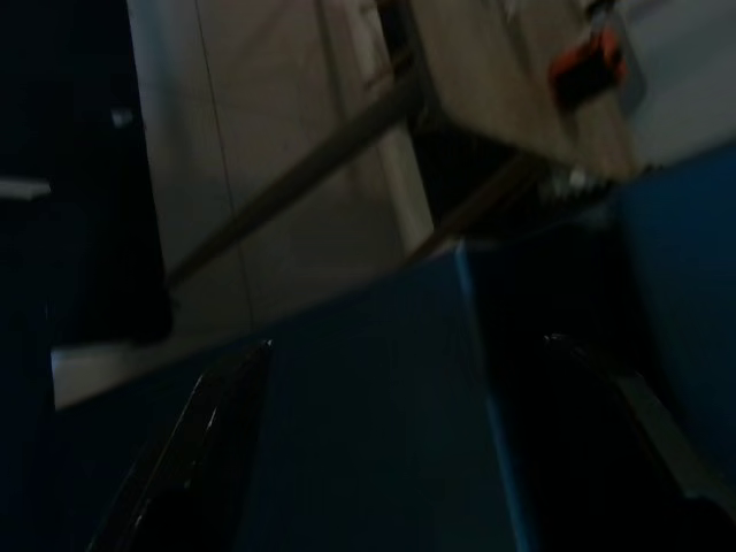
Prompt: Looking at this photo, what's the depth of the spot at pixel (x=213, y=107)? Report lengths in m.
Response: Estimated at 1.050 m.

Prompt: Guess how far the spot at pixel (x=132, y=50) is from the lens. Report lengths in m.
Response: The depth is 0.955 m.

Prompt: What is the true 3D distance from the spot at pixel (x=16, y=376) to the spot at pixel (x=458, y=105)? Report lengths in m.
Response: That's roughly 0.724 m.

Prompt: How far away from the viewer does the spot at pixel (x=591, y=358) sit? Report lengths in m.
Response: That's 0.088 m.

